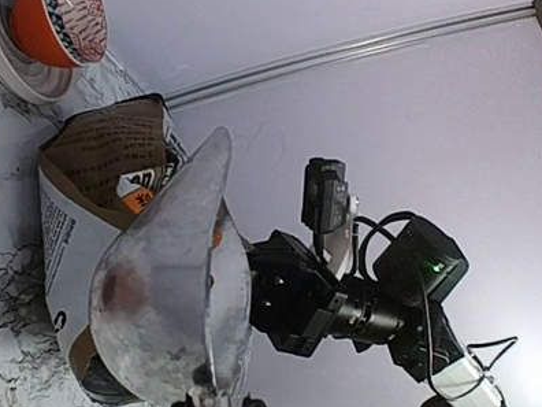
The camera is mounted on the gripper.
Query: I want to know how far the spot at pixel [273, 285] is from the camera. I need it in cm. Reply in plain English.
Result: From the viewpoint of this photo, the spot at pixel [273, 285] is 35 centimeters away.
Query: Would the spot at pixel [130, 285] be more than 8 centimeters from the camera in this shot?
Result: Yes.
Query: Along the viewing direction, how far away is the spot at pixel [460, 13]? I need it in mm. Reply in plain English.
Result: Measured from the camera, the spot at pixel [460, 13] is 970 millimeters away.
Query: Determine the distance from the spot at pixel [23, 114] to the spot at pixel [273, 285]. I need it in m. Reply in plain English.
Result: From the spot at pixel [23, 114] to the spot at pixel [273, 285] it is 0.29 meters.
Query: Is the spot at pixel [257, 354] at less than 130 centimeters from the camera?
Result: Yes.
